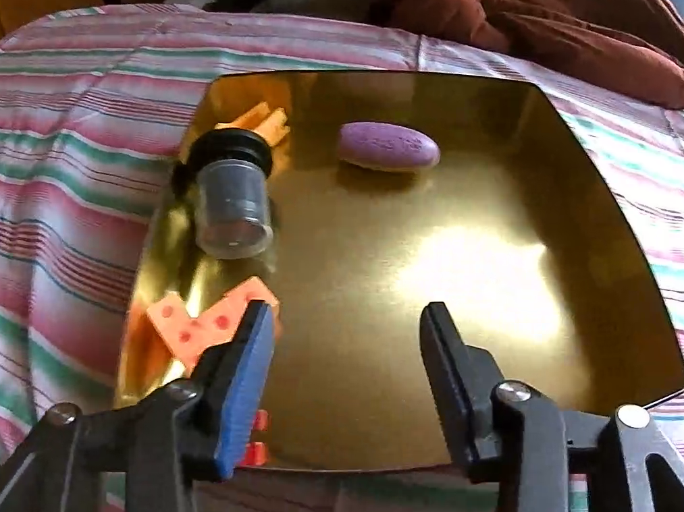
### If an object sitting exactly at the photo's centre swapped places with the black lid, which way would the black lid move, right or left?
right

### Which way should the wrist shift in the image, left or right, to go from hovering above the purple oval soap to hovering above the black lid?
left

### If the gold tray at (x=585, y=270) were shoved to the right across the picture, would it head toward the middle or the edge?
the edge

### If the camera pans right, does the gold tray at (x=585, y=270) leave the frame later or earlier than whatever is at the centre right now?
later

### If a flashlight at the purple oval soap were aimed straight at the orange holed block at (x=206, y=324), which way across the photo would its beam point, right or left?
left

